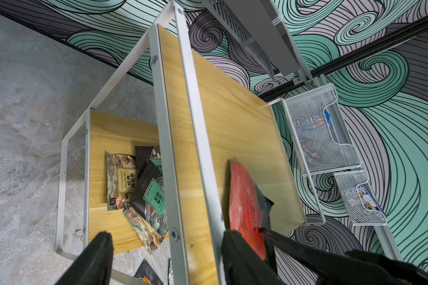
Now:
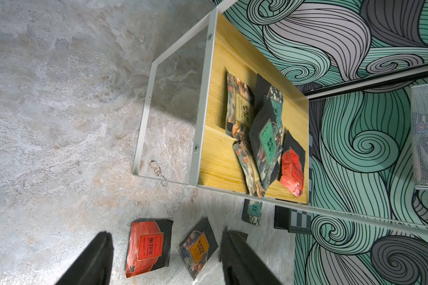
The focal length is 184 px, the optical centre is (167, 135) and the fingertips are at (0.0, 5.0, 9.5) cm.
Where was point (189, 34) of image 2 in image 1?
[80, 122]
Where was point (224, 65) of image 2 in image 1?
[104, 149]
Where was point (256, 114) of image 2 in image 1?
[139, 179]
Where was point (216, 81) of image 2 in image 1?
[97, 166]
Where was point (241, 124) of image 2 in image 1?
[125, 194]
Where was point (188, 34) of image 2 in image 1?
[79, 121]
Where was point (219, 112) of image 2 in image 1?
[103, 191]
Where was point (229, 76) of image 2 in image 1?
[110, 157]
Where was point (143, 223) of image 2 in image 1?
out of view
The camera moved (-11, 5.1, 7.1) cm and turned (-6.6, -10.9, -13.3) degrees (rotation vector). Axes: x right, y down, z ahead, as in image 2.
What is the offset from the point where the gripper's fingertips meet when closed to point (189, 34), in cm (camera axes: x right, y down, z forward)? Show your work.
Match in image 1: (80, 122)
Lens distortion: small
With the camera's turn undone = (80, 122) rotated by (6.6, 10.9, 13.3) degrees = (126, 87)
Disparity in x = 126 - 189 = -63 px
Pixels from centre = 126 - 167 = -41 px
Depth = (focal length * move right - pixels from centre * move ahead) / disparity = (184 * (-11) - (-41) * 7.1) / (-63) = (-2024 - (-291.1)) / (-63) = -1732.9 / (-63) = 27.5 cm
Right of the camera: about 3.2 cm
Down from the camera: about -14.2 cm
From the fingertips = (right, down, depth) - fingertips = (3.2, -14.2, 27.5) - (0.0, 5.0, 9.5) = (3.2, -19.2, 18.0) cm
Is that point where the fingertips would close? no
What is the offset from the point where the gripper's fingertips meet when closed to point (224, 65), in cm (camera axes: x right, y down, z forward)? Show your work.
Match in image 1: (104, 149)
Lens distortion: small
With the camera's turn undone = (104, 149) rotated by (6.6, 10.9, 13.3) degrees = (142, 117)
Disparity in x = 142 - 224 = -82 px
Pixels from centre = 142 - 167 = -25 px
Depth = (focal length * move right - pixels from centre * move ahead) / disparity = (184 * (-11) - (-25) * 7.1) / (-82) = (-2024 - (-177.5)) / (-82) = -1846.5 / (-82) = 22.5 cm
Right of the camera: about 7.0 cm
Down from the camera: about -8.1 cm
From the fingertips = (right, down, depth) - fingertips = (7.0, -8.1, 22.5) - (0.0, 5.0, 9.5) = (7.0, -13.1, 13.0) cm
Is that point where the fingertips would close? no
